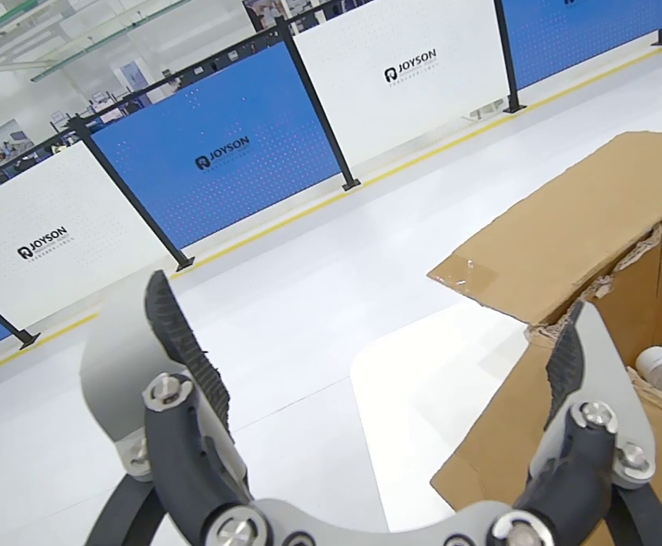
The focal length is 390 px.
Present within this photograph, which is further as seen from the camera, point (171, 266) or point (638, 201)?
point (171, 266)

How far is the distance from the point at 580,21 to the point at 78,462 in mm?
4087

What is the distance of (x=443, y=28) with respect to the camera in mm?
2525

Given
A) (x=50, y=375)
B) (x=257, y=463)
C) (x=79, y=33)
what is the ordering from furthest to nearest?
1. (x=79, y=33)
2. (x=50, y=375)
3. (x=257, y=463)

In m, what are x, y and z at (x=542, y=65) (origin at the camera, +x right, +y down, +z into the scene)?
(1.573, -1.564, 2.702)

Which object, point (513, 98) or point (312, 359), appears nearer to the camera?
point (312, 359)

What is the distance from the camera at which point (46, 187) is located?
2.737 metres

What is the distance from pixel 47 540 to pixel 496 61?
362.9cm

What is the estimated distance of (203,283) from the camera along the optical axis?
8.651 feet

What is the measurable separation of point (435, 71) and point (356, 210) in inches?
45.53

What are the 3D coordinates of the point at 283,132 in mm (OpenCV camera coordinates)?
(-323, -969, 2720)

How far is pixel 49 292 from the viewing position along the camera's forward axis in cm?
307.7

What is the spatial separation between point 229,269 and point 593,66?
3.203 meters

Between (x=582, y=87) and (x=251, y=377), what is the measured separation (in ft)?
9.986

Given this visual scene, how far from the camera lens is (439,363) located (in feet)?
2.155

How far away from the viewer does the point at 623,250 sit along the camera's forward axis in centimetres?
29.0

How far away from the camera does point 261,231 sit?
2916 millimetres

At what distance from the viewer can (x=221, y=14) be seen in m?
8.189

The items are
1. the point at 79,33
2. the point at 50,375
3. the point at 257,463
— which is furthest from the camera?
the point at 79,33

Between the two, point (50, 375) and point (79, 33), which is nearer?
point (50, 375)

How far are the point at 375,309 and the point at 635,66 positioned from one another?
9.391ft

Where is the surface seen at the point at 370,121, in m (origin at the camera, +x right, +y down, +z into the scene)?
(0.280, -1.081, 2.744)

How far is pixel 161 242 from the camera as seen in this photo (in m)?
2.991
